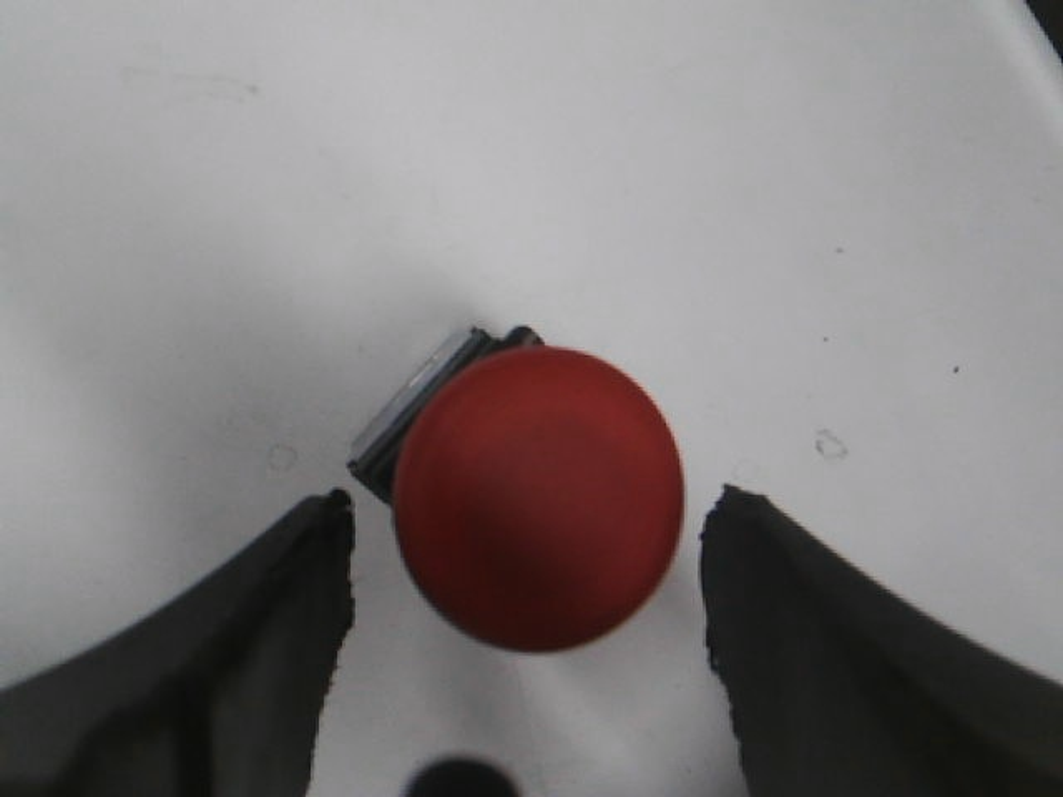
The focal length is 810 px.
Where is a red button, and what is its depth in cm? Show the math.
Pixel: (537, 502)
Endpoints: (538, 347), (538, 650)
Span in the image = 650 - 347 = 303 px
Real span ~ 3.8 cm
Distance = focal length * real span / span in the image = 810 * 3.8 / 303 = 10.2 cm
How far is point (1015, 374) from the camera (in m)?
0.215
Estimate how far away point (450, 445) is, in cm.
10.1
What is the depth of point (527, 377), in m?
0.104
